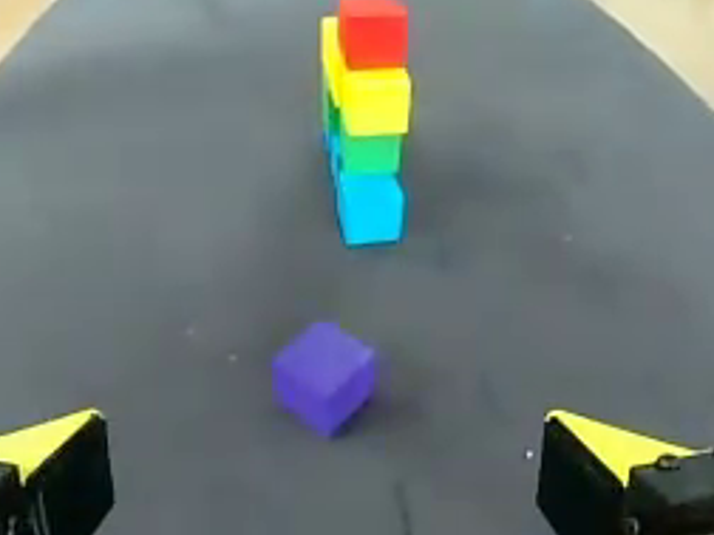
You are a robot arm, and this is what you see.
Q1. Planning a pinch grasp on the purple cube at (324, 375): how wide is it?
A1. Around 1.5 inches across.

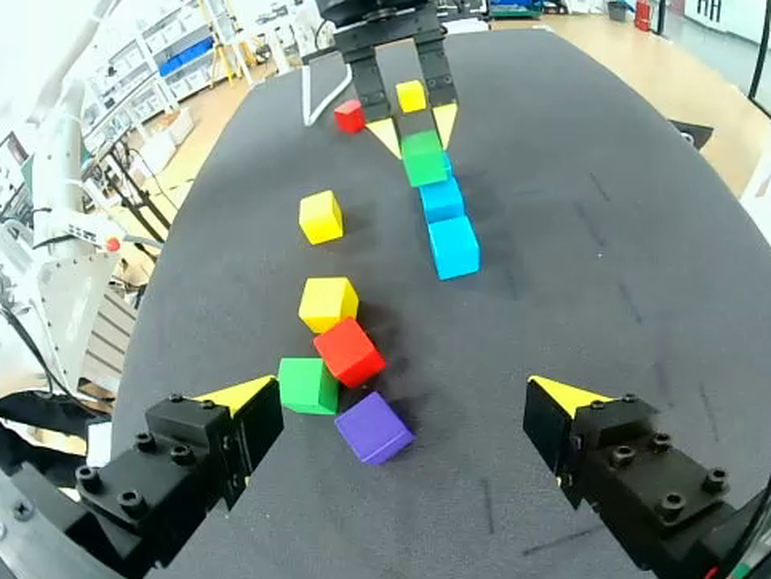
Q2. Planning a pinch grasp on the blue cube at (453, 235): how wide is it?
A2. Around 1.2 inches across.

